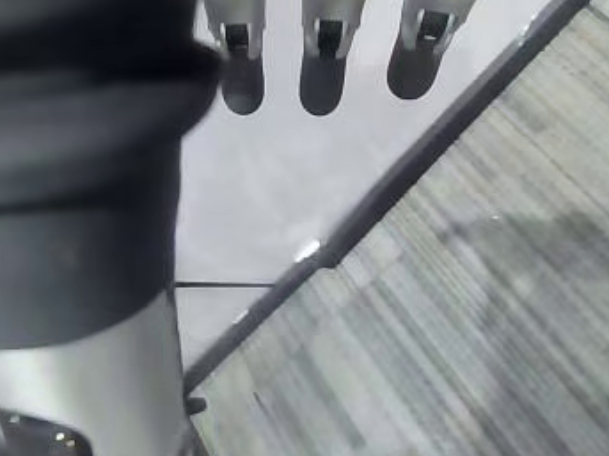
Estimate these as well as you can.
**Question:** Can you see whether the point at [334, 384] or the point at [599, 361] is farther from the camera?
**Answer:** The point at [334, 384].

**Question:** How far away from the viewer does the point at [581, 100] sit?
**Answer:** 24.2 inches.

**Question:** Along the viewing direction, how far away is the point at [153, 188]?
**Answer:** 2.7 inches.

